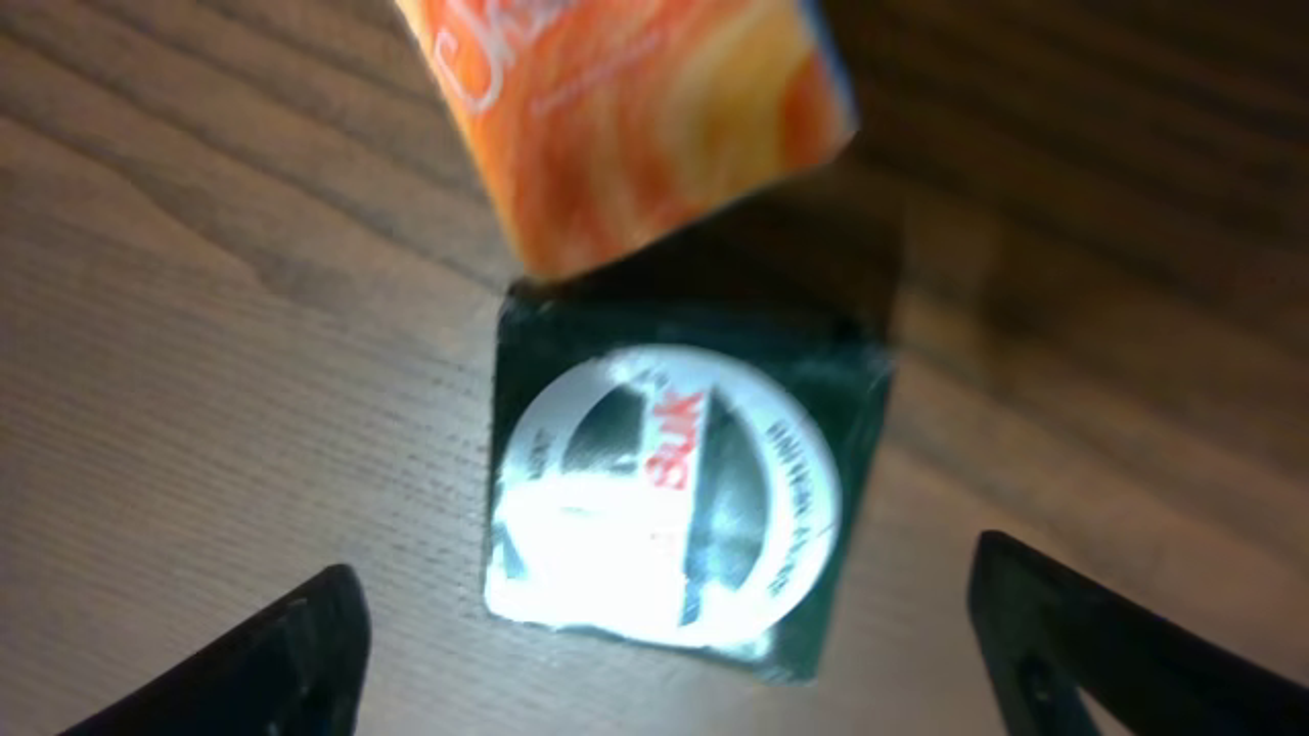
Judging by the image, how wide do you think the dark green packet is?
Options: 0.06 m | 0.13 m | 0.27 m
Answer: 0.06 m
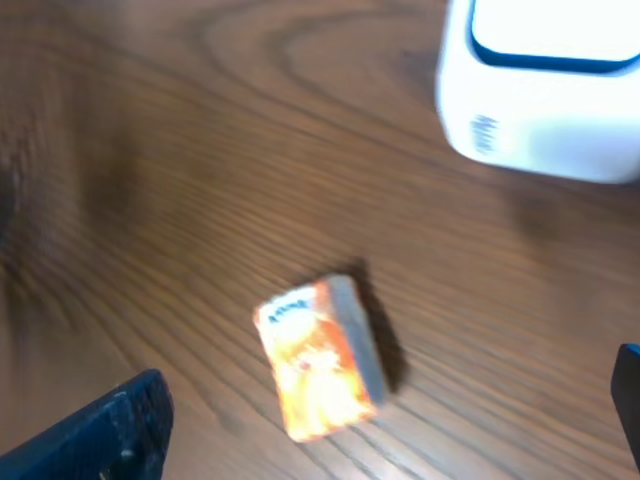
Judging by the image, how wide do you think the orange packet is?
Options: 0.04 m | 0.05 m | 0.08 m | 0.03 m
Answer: 0.05 m
